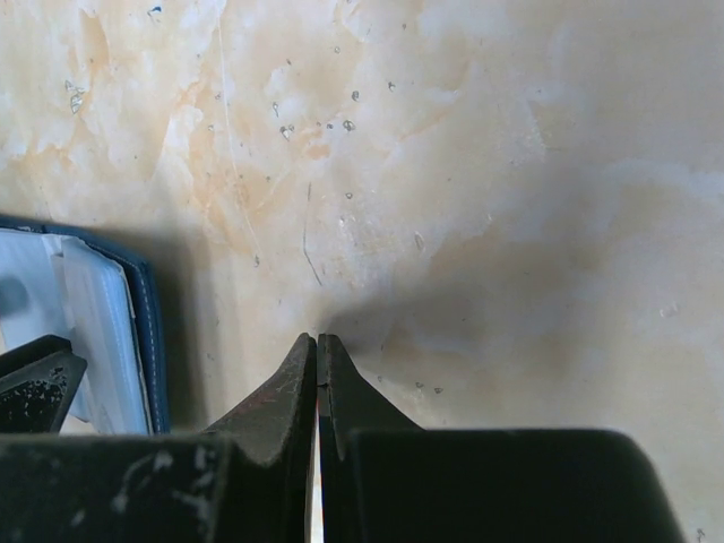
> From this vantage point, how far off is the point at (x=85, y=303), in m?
That's 0.186 m.
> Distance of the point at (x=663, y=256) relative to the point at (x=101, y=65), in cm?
I get 18.2 cm.
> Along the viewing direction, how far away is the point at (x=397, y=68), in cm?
11.8 cm from the camera.
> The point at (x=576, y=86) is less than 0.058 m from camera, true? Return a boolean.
False
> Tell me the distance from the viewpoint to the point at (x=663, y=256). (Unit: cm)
I'd estimate 10.2 cm.
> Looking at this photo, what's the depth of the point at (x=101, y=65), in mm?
169 mm.
